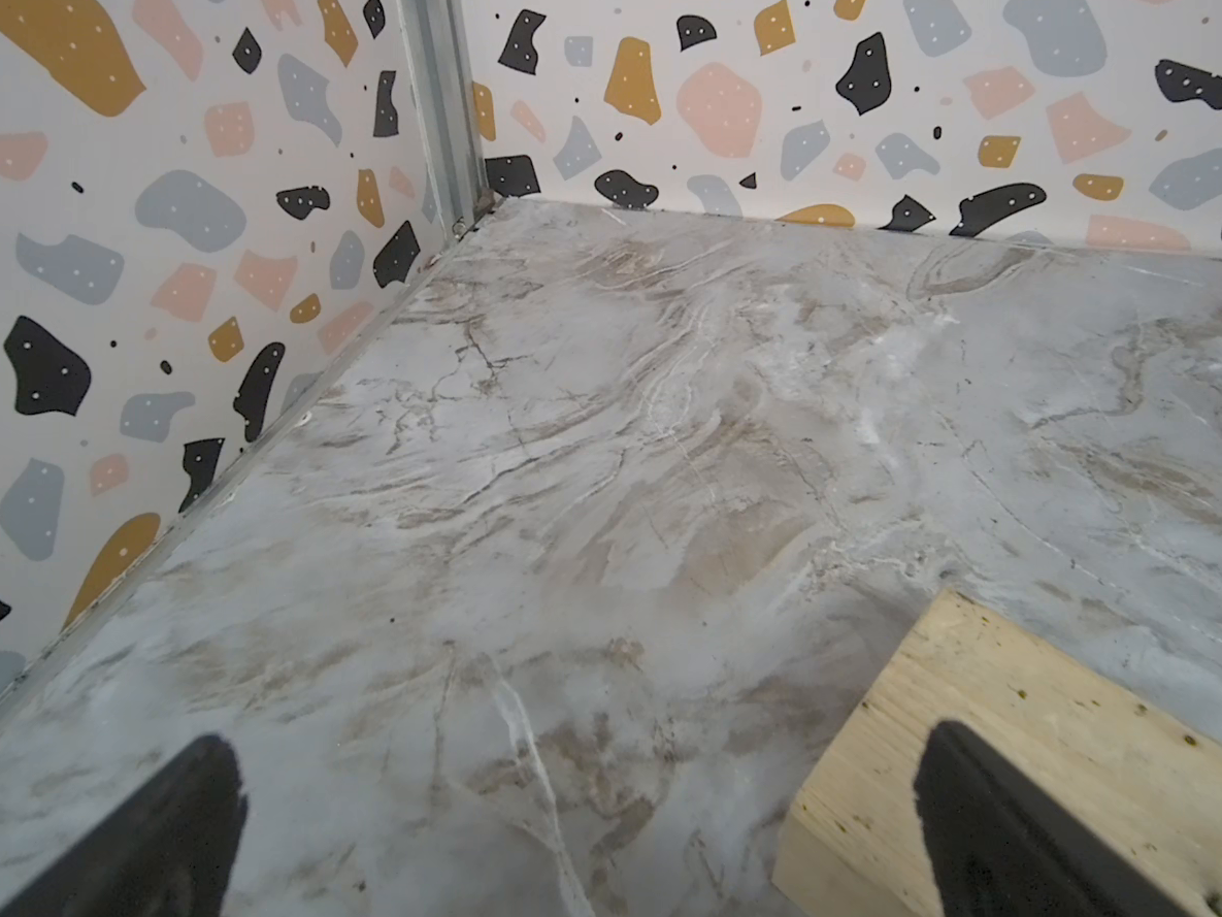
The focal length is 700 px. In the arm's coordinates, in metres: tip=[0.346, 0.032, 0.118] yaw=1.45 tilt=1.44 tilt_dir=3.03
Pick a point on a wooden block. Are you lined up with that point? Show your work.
Wooden block: at (1156, 788)
Where the gripper would land if lowered straight down: below the image
Error right in the image ≈ 0.125 m
Error up in the image ≈ 0.028 m
Image right, in the arm's axes = (cos(yaw), sin(yaw)) = (cos(1.45), sin(1.45)) = (0.121, 0.993)
Image up, in the arm's axes = (-sin(yaw), cos(yaw)) = (-0.993, 0.121)
Move = error right · image right + error up · image up = 0.125 · (0.121, 0.993) + 0.028 · (-0.993, 0.121) = (-0.013, 0.128) m
New position = tip + move = (0.346, 0.032) + (-0.013, 0.128) = (0.333, 0.160) m
Length of the move = √((-0.013)² + 0.128²) = 0.129 m
Lined up (within 0.02 m)? 0.129 ≥ 0.02, so no
